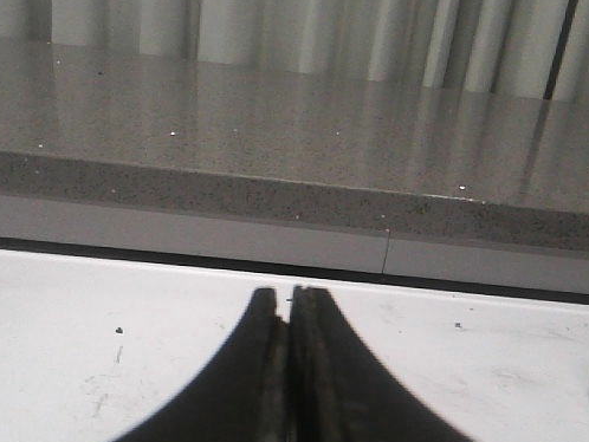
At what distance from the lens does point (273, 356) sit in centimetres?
9.6

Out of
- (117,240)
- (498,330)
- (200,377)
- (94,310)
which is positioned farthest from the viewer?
(117,240)

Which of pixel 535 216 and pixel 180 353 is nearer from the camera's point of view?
pixel 180 353

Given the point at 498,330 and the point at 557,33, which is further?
the point at 557,33

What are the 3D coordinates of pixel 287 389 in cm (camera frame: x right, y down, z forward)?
(-0.1, 2.7, 9.6)

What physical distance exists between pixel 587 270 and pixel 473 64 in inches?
26.29

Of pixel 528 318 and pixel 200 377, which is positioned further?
pixel 528 318

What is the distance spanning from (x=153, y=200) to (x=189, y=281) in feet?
0.269

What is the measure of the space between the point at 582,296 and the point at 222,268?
0.352 meters

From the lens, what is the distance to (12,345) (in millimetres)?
420

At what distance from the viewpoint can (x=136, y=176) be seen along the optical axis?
52.3cm

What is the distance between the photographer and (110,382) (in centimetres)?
39.6

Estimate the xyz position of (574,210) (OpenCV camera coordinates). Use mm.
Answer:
(254, -9, 531)

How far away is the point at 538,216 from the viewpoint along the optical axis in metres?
0.532

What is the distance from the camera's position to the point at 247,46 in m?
1.138

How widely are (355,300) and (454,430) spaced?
46.3 centimetres

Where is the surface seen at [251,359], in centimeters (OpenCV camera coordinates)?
(-0.7, 2.1, 9.1)

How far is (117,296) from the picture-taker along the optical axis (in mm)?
495

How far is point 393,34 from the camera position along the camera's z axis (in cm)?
109.9

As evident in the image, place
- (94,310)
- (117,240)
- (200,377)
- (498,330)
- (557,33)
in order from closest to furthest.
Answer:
(200,377) < (94,310) < (498,330) < (117,240) < (557,33)

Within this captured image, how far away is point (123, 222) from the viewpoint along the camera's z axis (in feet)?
1.797

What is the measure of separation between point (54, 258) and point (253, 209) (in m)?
0.190

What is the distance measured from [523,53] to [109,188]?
89.5 centimetres
